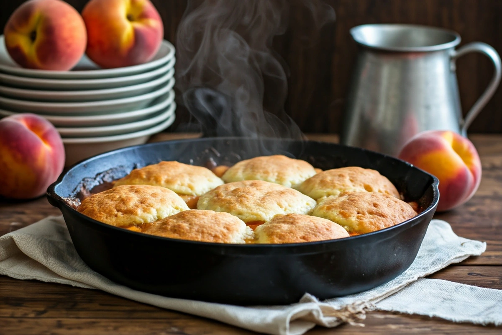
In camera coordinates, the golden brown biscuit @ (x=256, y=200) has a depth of 63.4 cm.
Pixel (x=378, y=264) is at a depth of 57.3 cm.
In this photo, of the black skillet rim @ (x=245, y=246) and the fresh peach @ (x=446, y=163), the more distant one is the fresh peach.
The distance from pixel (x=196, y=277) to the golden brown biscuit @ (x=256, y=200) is 10.4 cm.
